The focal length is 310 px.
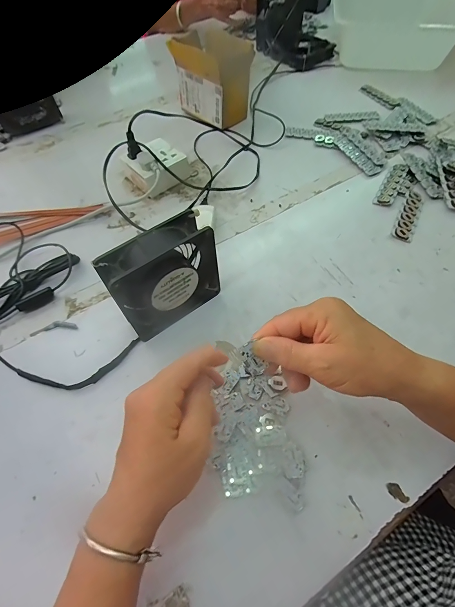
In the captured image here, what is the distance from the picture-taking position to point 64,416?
33.0 cm

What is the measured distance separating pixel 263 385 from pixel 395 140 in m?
0.536

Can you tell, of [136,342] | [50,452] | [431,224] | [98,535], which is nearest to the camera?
[98,535]

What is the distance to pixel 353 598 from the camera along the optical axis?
0.250 metres

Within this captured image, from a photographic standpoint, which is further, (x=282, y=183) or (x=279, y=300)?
(x=282, y=183)

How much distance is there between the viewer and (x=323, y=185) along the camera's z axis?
0.524 metres

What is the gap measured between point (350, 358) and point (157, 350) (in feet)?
0.760

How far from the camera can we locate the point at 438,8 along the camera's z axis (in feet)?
2.322

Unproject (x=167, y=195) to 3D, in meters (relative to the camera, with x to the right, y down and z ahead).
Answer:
(-0.103, -0.185, 0.531)

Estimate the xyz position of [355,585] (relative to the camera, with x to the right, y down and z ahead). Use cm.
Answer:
(10.6, 23.4, 25.8)

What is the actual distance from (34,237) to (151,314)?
26.8cm

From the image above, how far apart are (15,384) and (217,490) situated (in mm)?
256

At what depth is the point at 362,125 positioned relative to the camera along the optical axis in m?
0.608

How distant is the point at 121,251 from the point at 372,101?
2.152 ft

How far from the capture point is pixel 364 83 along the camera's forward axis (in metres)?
0.696

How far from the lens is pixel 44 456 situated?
310 millimetres

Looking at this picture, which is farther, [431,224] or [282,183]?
[282,183]

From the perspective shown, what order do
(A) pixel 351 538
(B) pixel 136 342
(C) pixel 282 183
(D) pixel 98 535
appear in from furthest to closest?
(C) pixel 282 183 > (B) pixel 136 342 > (A) pixel 351 538 > (D) pixel 98 535

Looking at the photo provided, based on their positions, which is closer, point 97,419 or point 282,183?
point 97,419

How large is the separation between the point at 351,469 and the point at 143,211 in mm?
456

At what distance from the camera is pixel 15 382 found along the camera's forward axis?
356 millimetres

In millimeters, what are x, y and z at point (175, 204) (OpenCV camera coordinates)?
(-87, -167, 520)

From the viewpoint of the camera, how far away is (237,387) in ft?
1.112
